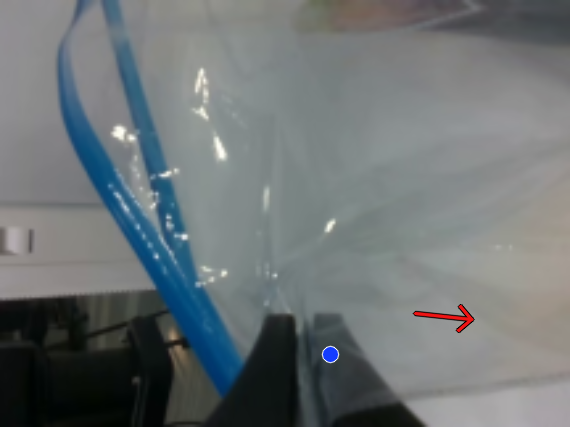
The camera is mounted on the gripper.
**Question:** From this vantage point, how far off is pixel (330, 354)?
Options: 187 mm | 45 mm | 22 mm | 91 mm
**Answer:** 91 mm

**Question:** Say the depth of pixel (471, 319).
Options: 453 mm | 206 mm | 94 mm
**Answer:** 206 mm

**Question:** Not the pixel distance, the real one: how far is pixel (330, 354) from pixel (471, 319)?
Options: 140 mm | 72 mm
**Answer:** 140 mm

